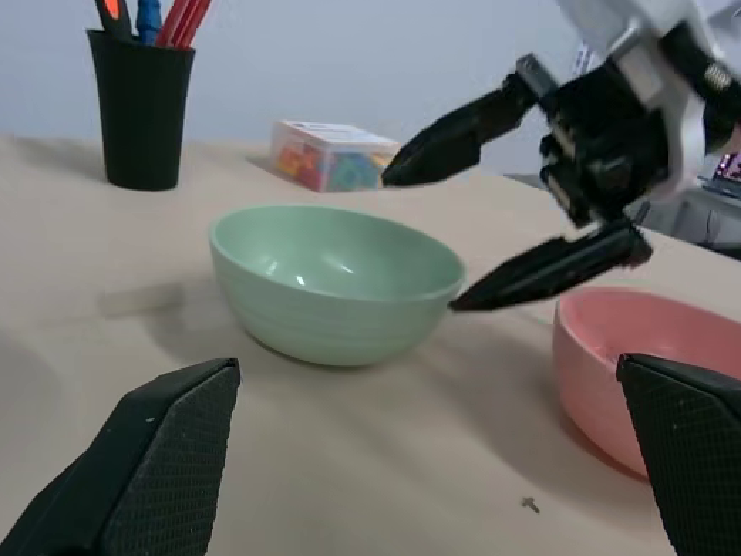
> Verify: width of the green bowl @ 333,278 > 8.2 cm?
yes
